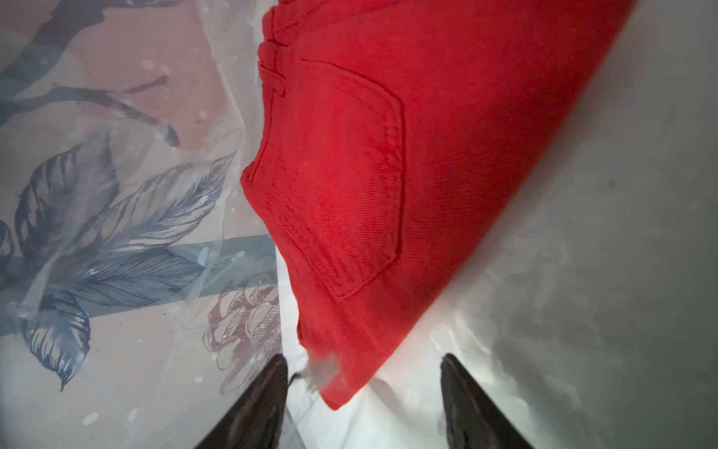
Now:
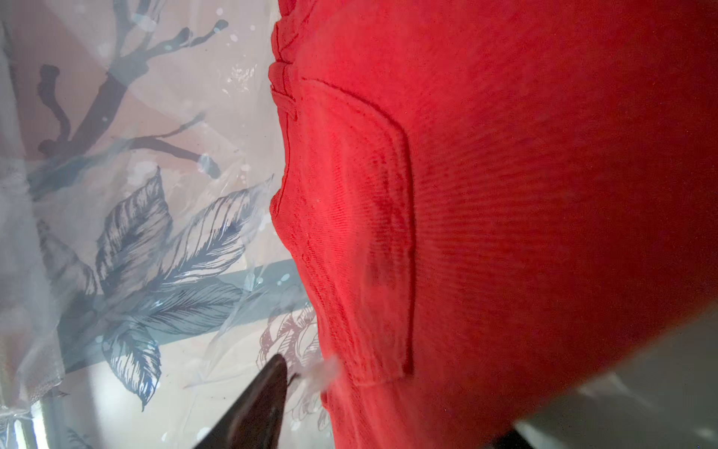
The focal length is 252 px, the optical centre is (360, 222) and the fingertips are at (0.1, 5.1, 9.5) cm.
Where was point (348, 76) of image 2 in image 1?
[357, 62]
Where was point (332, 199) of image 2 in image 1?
[324, 158]
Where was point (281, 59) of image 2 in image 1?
[274, 40]
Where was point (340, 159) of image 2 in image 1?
[340, 123]
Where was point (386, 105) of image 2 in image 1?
[388, 83]
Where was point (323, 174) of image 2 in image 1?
[315, 140]
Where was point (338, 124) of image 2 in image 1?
[343, 96]
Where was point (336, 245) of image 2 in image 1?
[323, 197]
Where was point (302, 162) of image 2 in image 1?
[287, 134]
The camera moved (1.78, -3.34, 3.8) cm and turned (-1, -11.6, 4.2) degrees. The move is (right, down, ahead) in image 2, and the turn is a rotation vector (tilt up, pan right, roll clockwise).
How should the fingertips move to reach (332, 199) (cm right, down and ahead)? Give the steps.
In image 1: (324, 158)
Lens distortion: small
Corrected for the turn = (324, 158) rotated by (1, 11.6, -4.2) degrees = (370, 155)
Parallax in y = 155 - 199 = -44 px
Pixels from centre = 155 - 222 = -67 px
Depth = (focal length * move down - pixels from centre * move ahead) / parallax = (252 * (-3.34) - (-67) * 3.8) / (-44) = (-841.68 - (-254.6)) / (-44) = -587.08 / (-44) = 13.3 cm
Right of the camera = (x - centre x) * depth / focal length = (332 - 360) * 13.3 / 252 = -1.5 cm
Down from the camera = (y - centre y) * depth / focal length = (199 - 222) * 13.3 / 252 = -1.2 cm
From the fingertips = (right, down, depth) - fingertips = (-1.5, -1.2, 13.3) - (0.1, 5.1, 9.5) = (-1.6, -6.3, 3.8) cm
Between the fingers? no
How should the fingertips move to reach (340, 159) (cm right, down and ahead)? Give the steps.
In image 1: (340, 123)
Lens distortion: small, but non-square pixels can throw off triangulation
Depth by eye ~ 11.5 cm
Right of the camera ~ -0.9 cm
Down from the camera ~ -2.7 cm
From the fingertips = (right, down, depth) - fingertips = (-0.9, -2.7, 11.5) - (0.1, 5.1, 9.5) = (-1.0, -7.8, 2.0) cm
Between the fingers? no
